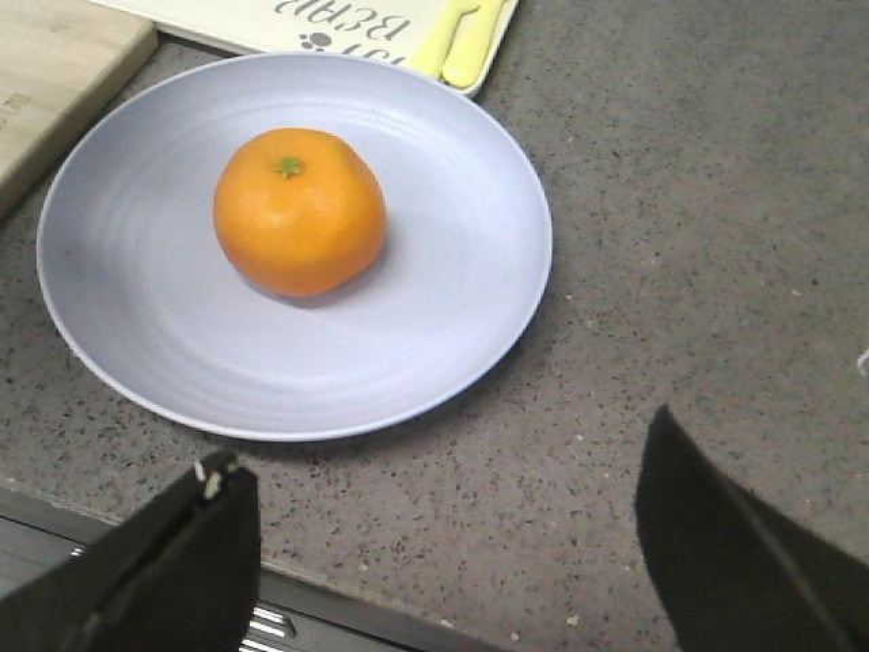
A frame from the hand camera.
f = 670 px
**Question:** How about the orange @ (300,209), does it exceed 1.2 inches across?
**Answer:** Yes

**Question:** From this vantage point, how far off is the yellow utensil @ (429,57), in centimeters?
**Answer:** Close to 41.2 centimeters.

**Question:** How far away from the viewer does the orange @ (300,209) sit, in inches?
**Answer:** The camera is 10.6 inches from the orange @ (300,209).

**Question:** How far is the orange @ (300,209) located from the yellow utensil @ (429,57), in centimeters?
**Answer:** Approximately 19.0 centimeters.

